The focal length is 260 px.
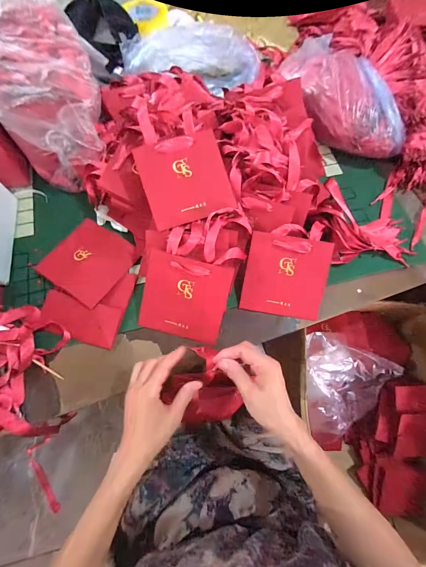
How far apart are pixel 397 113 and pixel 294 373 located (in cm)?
62.3

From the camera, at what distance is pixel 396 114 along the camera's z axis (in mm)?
513

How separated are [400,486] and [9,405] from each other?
0.994m

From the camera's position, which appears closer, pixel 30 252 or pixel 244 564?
pixel 244 564

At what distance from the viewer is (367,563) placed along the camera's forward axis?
0.306 metres

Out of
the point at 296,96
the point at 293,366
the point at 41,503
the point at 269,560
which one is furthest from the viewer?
the point at 41,503

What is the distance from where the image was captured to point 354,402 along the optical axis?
2.662 feet

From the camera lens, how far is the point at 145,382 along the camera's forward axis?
1.148ft

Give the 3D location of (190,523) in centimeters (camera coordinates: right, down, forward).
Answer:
(-3.3, 34.9, 38.4)

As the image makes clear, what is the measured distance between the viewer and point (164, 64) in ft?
2.042

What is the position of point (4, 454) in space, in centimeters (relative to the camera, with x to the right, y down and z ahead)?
(-65.0, 53.4, 82.4)

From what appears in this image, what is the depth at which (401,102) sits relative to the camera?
1.706 ft

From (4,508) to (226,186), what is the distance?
3.677 ft

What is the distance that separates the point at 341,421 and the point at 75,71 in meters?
0.987

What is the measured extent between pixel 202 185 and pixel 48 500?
3.366ft

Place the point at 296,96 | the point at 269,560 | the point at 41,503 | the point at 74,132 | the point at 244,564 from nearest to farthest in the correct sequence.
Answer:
the point at 244,564, the point at 269,560, the point at 74,132, the point at 296,96, the point at 41,503

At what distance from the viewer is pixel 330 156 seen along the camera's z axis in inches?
23.48

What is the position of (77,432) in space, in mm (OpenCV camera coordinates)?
(-442, 488, 863)

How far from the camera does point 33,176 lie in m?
0.555

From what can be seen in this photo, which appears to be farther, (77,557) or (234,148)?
(234,148)

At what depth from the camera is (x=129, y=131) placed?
49.4 centimetres

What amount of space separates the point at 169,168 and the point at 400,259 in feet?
1.478
